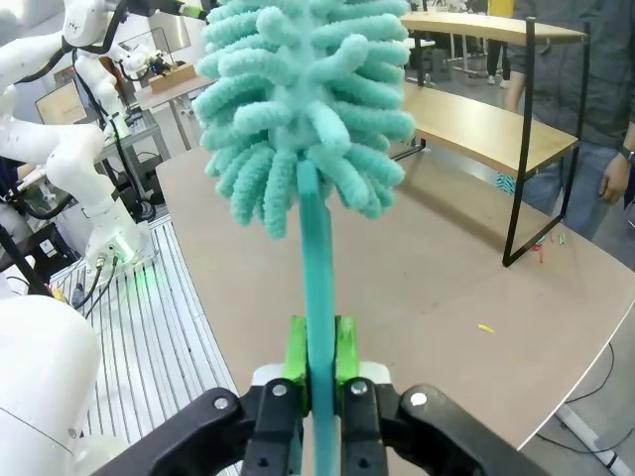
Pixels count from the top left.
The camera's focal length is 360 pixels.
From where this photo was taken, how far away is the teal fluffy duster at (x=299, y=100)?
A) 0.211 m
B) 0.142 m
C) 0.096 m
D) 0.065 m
C) 0.096 m
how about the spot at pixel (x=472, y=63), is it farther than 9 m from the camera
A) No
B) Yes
A) No
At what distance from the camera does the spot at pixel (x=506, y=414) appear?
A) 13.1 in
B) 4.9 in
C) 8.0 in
A) 13.1 in
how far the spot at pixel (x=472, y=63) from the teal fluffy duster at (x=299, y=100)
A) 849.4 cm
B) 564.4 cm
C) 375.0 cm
B) 564.4 cm
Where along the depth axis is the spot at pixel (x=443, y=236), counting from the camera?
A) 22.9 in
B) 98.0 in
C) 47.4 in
A) 22.9 in
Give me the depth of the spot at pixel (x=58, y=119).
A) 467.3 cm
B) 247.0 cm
B) 247.0 cm
